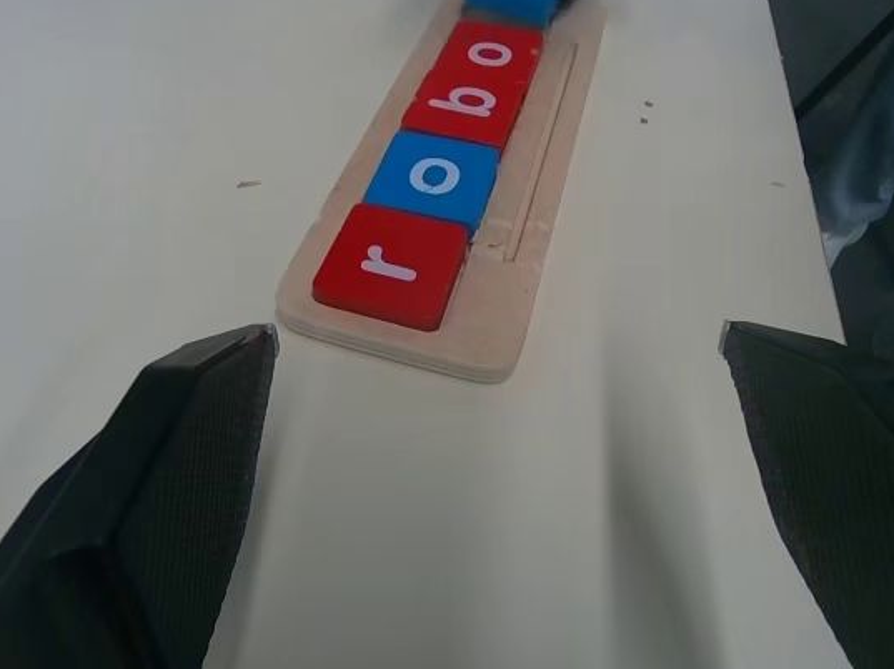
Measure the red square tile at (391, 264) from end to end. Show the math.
Physical span ~ 3.2 cm
Edge pixels: (331, 248), (455, 281)
Span in the image = sqrt((455 - 331)**2 + (281 - 248)**2) = 128 px
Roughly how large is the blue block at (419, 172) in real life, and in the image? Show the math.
Physical span ~ 3.2 cm
Edge pixels: (381, 160), (489, 194)
Span in the image = sqrt((489 - 381)**2 + (194 - 160)**2) = 113 px
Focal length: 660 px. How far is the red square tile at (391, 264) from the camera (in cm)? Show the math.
Depth = focal length * physical span / span in the image = 660 * 3.2 / 128 = 16.5 cm
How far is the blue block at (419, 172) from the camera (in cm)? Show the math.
Depth = focal length * physical span / span in the image = 660 * 3.2 / 113 = 18.7 cm
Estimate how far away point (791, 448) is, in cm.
8.5
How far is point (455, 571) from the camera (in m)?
0.131
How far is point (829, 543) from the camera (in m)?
0.077
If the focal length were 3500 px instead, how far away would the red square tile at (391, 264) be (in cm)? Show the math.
Depth = focal length * physical span / span in the image = 3500 * 3.2 / 128 = 87.5 cm
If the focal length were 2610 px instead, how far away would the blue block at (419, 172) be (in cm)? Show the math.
Depth = focal length * physical span / span in the image = 2610 * 3.2 / 113 = 73.9 cm
